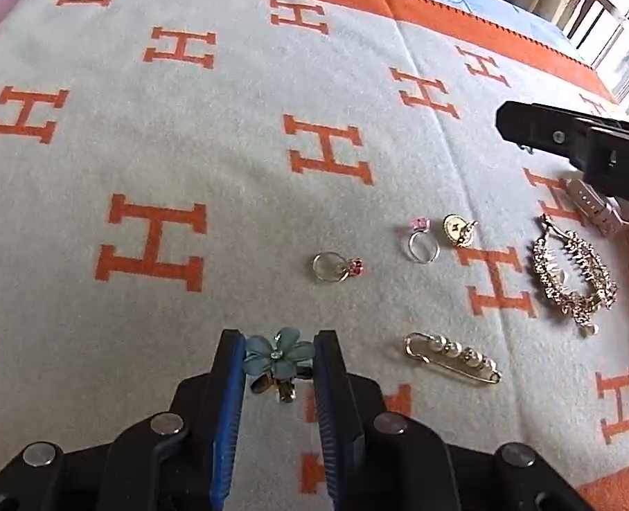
Which has the larger distance to the camera, the pearl pin at (452, 351) or the crystal brooch at (576, 273)? Reply in plain English.
=> The crystal brooch is further.
In this image, is the red stone at (357, 266) over 11 centimeters away from the camera? Write 1 for yes and 0 for no.
=> 1
which is nearer, pixel (152, 264) or the pink stone at (422, 241)
Reply in plain English.
=> Pixel (152, 264), it seems.
depth check: the blanket at (154, 179) beyond pixel (490, 83)? Write 1 for yes and 0 for no.
=> 0
Determine the distance from the pink stone at (422, 241) to pixel (490, 83). (Unit: centimetres) Reply in plain English.
=> Around 20.6 centimeters.
Which one is less deep in the scene, pixel (430, 363) or pixel (448, 467)? Reply in plain English.
=> Pixel (448, 467) is closest.
Which is farther from the spot the photo was taken from, pixel (458, 337) or pixel (267, 449)? Reply in plain English.
=> Pixel (458, 337) is the farther one.
is pixel (165, 153) closer than 8.3 centimeters to the camera
Write 1 for yes and 0 for no.
=> 0
